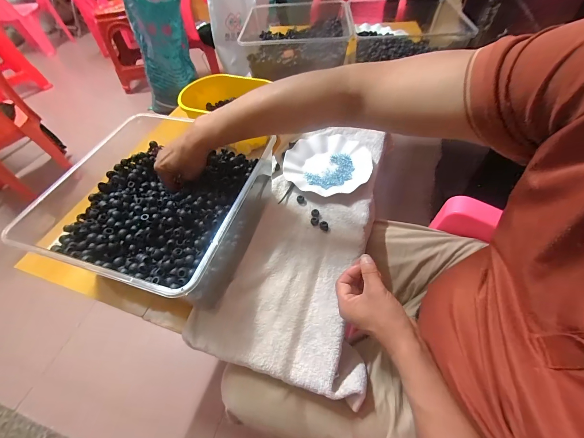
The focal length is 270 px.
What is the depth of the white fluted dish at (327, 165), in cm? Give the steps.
Edge pixels: (282, 165), (373, 165)
Real span ≈ 19.9 cm
Apparent span = 373 − 282 = 91 px
Distance from the camera = focal length × real span / apparent span = 270 × 19.9 / 91 = 59.0 cm
